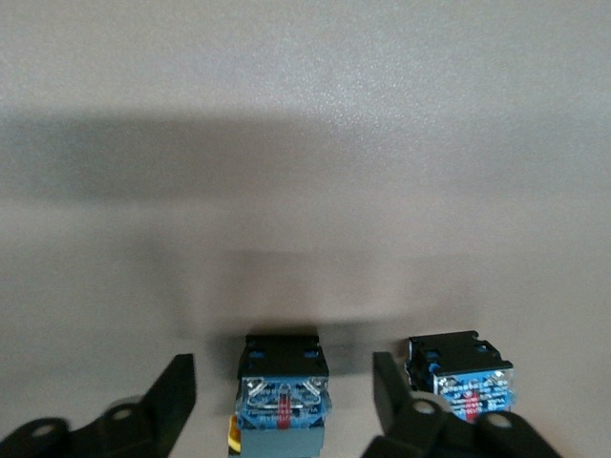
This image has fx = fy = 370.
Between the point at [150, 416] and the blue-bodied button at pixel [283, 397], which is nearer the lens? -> the point at [150, 416]
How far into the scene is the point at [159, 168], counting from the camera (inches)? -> approximately 5.3 inches
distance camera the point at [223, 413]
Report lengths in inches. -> approximately 6.6 inches
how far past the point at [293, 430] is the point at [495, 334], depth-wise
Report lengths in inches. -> approximately 1.2 inches
